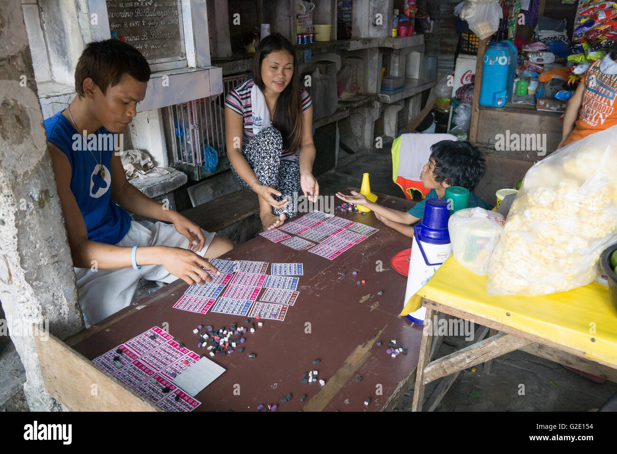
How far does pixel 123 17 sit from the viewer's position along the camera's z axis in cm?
285

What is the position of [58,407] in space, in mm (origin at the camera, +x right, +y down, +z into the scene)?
(-911, 657, 1668)

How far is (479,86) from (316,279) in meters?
2.91

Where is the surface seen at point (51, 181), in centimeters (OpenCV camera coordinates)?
(-82, -15, 146)

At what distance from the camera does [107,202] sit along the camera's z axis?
218cm

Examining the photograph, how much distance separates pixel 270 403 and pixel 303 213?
143 centimetres

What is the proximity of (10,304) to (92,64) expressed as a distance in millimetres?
942

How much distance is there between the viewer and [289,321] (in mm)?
1627

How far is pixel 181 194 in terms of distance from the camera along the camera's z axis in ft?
12.8

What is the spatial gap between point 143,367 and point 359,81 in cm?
561

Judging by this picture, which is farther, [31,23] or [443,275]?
[31,23]

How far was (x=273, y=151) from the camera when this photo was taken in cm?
304

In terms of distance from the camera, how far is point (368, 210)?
8.41 ft

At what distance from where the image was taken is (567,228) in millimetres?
1175

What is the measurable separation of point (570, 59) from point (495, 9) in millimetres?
722

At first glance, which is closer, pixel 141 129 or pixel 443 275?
pixel 443 275

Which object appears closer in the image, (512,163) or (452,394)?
(452,394)

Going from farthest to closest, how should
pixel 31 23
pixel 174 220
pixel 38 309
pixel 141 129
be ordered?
pixel 141 129
pixel 31 23
pixel 174 220
pixel 38 309

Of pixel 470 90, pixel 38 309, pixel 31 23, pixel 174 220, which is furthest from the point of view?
pixel 470 90

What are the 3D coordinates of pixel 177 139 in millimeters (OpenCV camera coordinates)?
(-1035, -690, 3629)

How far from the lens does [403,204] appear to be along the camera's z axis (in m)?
2.74

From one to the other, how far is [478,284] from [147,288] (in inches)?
76.0

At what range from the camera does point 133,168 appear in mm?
3416
